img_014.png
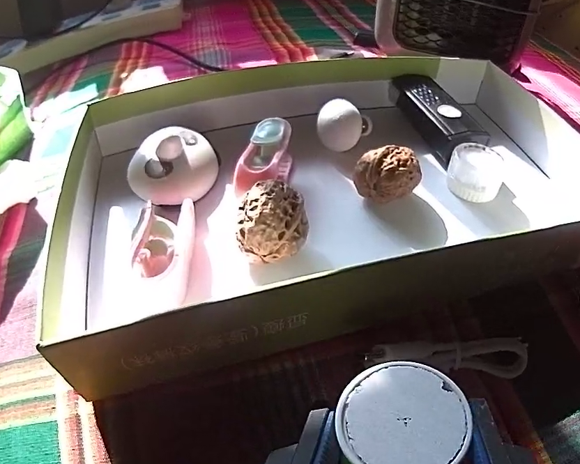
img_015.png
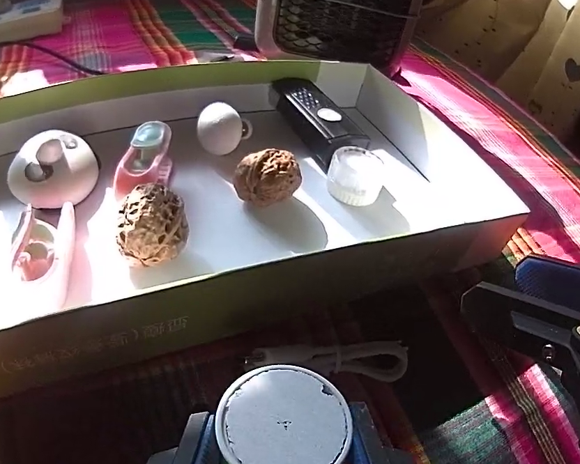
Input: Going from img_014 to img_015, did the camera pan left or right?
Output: right
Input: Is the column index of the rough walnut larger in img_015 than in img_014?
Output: no
